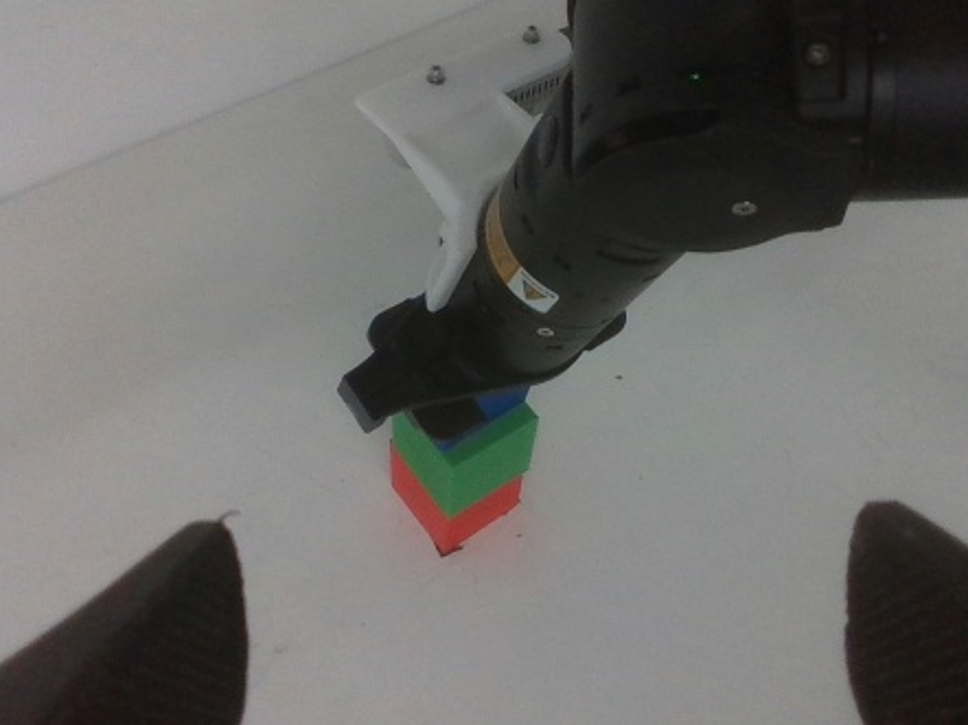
Would the gripper have to move left or right to meet the green cube? Return JSON. -> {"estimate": "left"}
20 cm forward along the gripper axis — would that still leave it short of the green cube? Return JSON. -> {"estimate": true}
